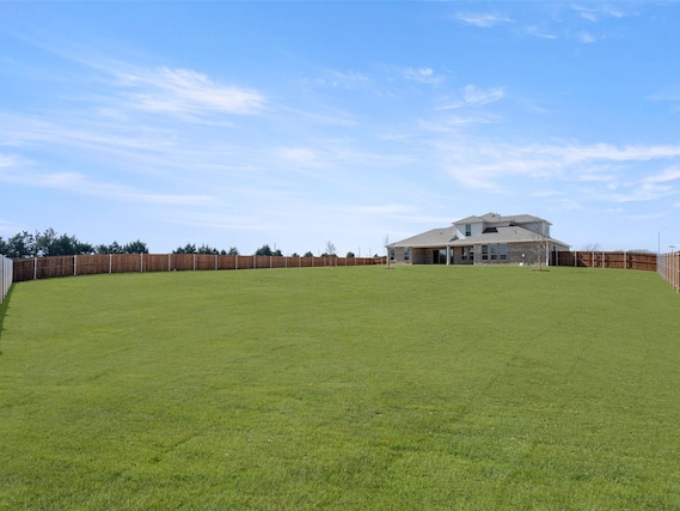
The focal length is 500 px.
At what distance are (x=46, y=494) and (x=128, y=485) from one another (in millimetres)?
497

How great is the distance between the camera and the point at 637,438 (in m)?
4.21

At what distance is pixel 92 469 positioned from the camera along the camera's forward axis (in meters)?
3.65

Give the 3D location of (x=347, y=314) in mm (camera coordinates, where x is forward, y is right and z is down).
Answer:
(11501, 172, 1351)

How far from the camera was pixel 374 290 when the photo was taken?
17499 millimetres

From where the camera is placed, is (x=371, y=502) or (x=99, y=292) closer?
(x=371, y=502)

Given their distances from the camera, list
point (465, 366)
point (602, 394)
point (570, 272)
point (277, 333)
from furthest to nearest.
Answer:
point (570, 272) → point (277, 333) → point (465, 366) → point (602, 394)

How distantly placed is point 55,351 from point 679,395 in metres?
8.52

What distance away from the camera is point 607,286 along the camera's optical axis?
18898mm

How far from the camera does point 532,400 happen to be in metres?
5.23

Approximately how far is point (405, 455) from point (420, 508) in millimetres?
717

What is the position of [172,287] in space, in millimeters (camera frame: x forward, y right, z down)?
(18903, -6237, 1211)

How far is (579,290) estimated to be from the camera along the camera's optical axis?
17246mm

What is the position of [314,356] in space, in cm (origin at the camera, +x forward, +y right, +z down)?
(724, -36, 145)

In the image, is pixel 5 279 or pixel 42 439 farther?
pixel 5 279

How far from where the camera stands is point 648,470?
362 cm

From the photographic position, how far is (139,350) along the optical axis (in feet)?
25.5

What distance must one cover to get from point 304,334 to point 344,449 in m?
5.04

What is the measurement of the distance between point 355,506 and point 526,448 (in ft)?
5.35

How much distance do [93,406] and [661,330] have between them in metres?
10.0

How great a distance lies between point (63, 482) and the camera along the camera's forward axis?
347 centimetres

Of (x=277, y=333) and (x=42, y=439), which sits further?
(x=277, y=333)

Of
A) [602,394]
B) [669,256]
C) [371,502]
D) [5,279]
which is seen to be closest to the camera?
[371,502]
